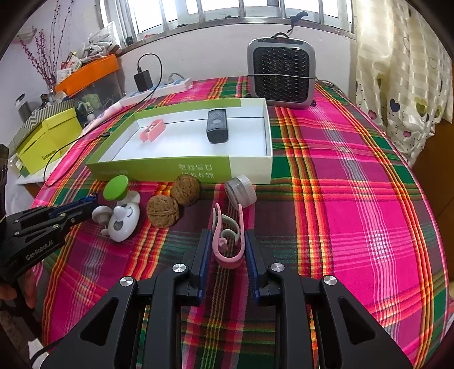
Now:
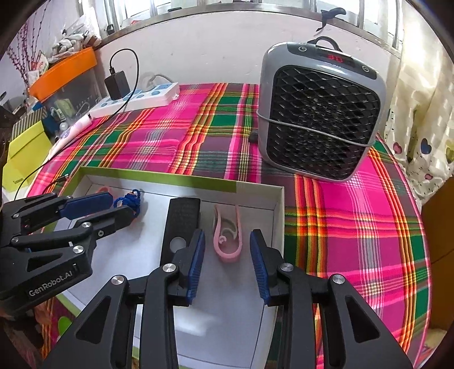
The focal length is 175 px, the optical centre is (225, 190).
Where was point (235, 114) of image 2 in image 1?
[235, 90]
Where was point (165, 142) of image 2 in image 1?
hidden
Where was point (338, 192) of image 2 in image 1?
[304, 112]
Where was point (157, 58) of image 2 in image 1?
[170, 63]
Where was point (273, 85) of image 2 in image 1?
[253, 59]
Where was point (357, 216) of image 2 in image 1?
[319, 121]
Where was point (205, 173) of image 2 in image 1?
hidden
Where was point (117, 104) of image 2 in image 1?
[144, 93]
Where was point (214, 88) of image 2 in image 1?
[217, 80]
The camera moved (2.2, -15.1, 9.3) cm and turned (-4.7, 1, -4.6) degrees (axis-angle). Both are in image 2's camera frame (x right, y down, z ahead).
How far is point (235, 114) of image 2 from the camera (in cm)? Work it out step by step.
Same point in image 1: (235, 90)
Lens distortion: too large to triangulate
Estimated depth: about 26.5 cm
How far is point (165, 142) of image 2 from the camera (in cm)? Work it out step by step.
Same point in image 1: hidden, so can't triangulate
Estimated depth: about 22.8 cm
